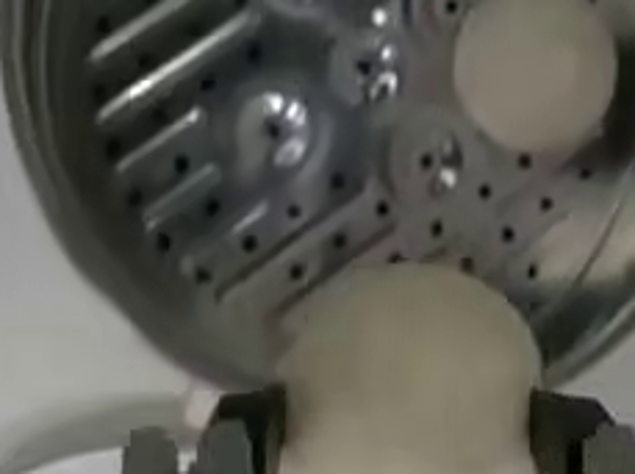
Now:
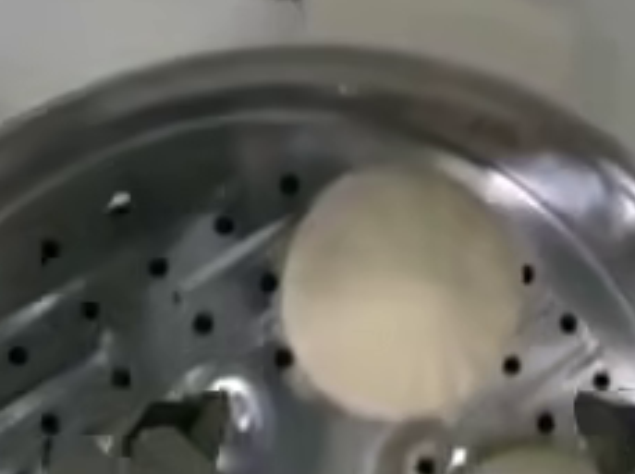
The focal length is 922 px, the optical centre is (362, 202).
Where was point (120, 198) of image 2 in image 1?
out of view
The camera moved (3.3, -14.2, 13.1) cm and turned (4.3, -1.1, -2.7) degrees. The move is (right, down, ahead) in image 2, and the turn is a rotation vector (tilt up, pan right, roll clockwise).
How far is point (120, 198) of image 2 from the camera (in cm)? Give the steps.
Match in image 1: out of view, so can't triangulate
Estimated depth ≈ 28.7 cm
